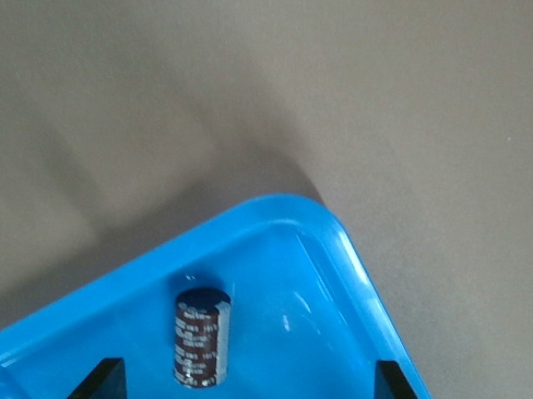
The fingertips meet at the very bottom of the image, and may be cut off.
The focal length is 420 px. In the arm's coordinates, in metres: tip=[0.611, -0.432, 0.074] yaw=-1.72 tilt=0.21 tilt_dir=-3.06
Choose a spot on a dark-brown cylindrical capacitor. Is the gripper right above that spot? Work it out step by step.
Dark-brown cylindrical capacitor: pixel (203, 307)
Spot straight below the gripper: (251, 296)
Error right in the image ≈ -0.023 m
Error up in the image ≈ 0.006 m (measured parallel to the ground, though from here the point appears below the landing spot)
Image right, in the arm's axes = (cos(yaw), sin(yaw)) = (cos(-1.72), sin(-1.72)) = (-0.149, -0.989)
Image up, in the arm's axes = (-sin(yaw), cos(yaw)) = (0.989, -0.149)
Move = error right × image right + error up × image up = -0.023 × (-0.149, -0.989) + 0.006 × (0.989, -0.149) = (0.009, 0.022) m
New position = tip + move = (0.611, -0.432) + (0.009, 0.022) = (0.620, -0.410) m
Length of the move = √(0.009² + 0.022²) = 0.024 m
Lined up (within 0.02 m)? 0.024 ≥ 0.02, so no
